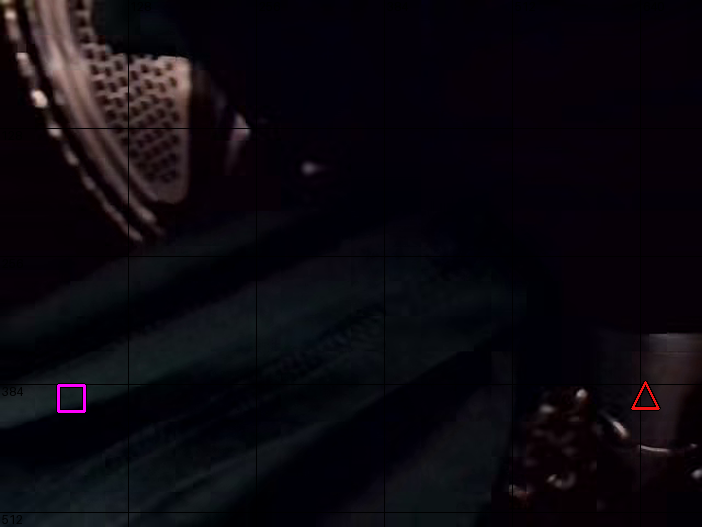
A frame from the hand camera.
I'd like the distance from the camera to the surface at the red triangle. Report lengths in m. The camera is 0.078 meters from the surface at the red triangle.
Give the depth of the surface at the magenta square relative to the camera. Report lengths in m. I'd say 0.097 meters.
